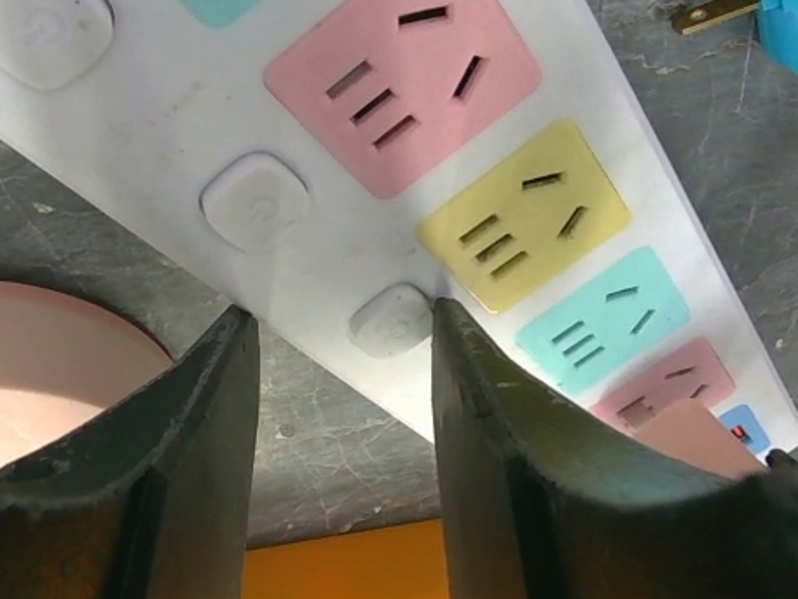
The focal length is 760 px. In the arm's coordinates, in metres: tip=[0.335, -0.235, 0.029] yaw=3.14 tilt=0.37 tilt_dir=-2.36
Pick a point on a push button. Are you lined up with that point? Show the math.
Push button: pixel (393, 318)
Going straight down, the gripper lands at: (342, 317)
Error right in the image ≈ 0.009 m
Error up in the image ≈ 0.002 m
Image right, in the arm's axes = (cos(yaw), sin(yaw)) = (cos(3.14), sin(3.14)) = (-1.000, 0.002)
Image up, in the arm's axes = (-sin(yaw), cos(yaw)) = (-0.002, -1.000)
Move = error right · image right + error up · image up = 0.009 · (-1.000, 0.002) + 0.002 · (-0.002, -1.000) = (-0.009, -0.002) m
Target = tip + move = (0.335, -0.235) + (-0.009, -0.002) = (0.326, -0.237) m
Distance to move = √((-0.009)² + (-0.002)²) = 0.009 m
Lined up (within 0.02 m)? 0.009 < 0.02, so yes
